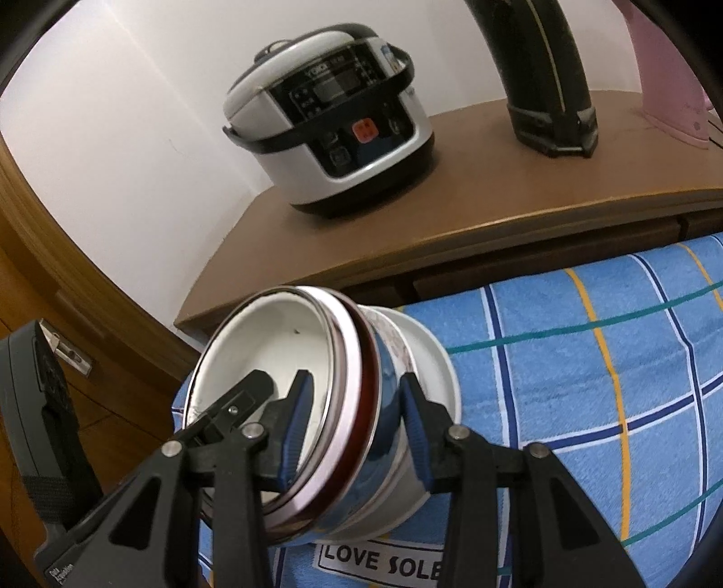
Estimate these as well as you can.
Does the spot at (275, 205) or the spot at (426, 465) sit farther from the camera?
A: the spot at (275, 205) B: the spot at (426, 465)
A
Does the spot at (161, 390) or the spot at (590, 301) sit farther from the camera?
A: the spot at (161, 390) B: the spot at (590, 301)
A
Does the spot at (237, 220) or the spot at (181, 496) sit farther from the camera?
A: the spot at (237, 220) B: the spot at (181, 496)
A
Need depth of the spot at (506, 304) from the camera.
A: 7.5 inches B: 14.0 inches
A
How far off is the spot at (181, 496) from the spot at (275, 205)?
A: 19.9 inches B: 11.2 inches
A
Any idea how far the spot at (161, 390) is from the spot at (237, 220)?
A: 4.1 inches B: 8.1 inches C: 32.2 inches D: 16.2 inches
D
